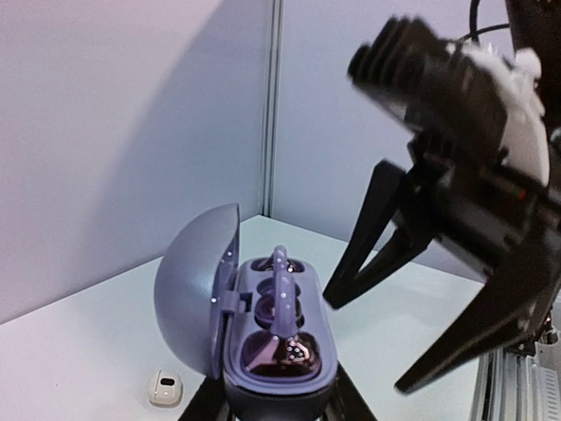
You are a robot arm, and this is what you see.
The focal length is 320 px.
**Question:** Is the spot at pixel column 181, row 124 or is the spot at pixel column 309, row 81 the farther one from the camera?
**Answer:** The spot at pixel column 309, row 81

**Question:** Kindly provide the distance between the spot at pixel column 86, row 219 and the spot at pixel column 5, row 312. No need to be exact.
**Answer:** 10in

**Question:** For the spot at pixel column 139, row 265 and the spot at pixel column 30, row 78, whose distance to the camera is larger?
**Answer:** The spot at pixel column 139, row 265

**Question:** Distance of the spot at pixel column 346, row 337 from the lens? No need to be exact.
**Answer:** 20in

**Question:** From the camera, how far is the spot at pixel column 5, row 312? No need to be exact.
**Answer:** 17in

